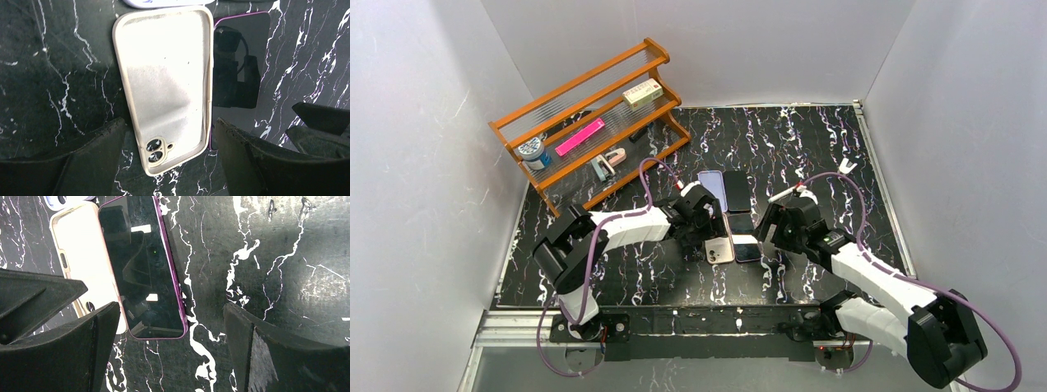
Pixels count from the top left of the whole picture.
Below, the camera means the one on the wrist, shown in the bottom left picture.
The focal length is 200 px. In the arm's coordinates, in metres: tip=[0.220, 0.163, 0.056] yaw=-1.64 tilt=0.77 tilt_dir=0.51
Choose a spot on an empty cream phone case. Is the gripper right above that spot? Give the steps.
Empty cream phone case: at (79, 249)
Spot straight below the gripper: (195, 291)
Error right in the picture ≈ -0.149 m
Error up in the picture ≈ 0.034 m
Picture right, in the arm's axes = (cos(yaw), sin(yaw)) = (cos(-1.64), sin(-1.64)) = (-0.069, -0.998)
Picture up, in the arm's axes = (-sin(yaw), cos(yaw)) = (0.998, -0.069)
Move = error right × picture right + error up × picture up = -0.149 × (-0.069, -0.998) + 0.034 × (0.998, -0.069) = (0.044, 0.146) m
Target = tip + move = (0.220, 0.163) + (0.044, 0.146) = (0.264, 0.309) m
Distance to move = √(0.044² + 0.146²) = 0.152 m
Lined up (within 0.02 m)? 0.152 ≥ 0.02, so no
